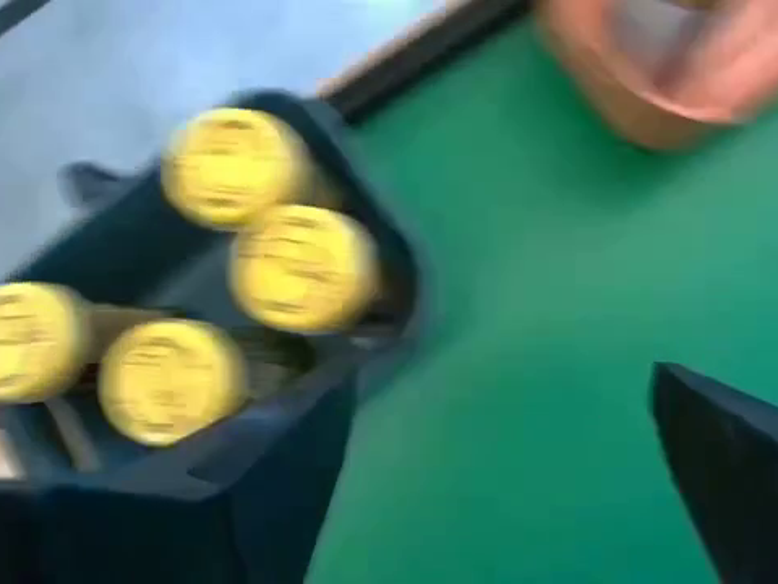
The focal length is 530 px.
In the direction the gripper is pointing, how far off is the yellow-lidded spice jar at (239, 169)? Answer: 0.116 metres
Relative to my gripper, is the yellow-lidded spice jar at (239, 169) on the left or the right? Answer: Left
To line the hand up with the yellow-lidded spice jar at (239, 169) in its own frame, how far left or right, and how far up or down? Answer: Left: 0.094 metres; up: 0.032 metres
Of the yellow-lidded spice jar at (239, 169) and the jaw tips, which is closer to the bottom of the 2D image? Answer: The jaw tips
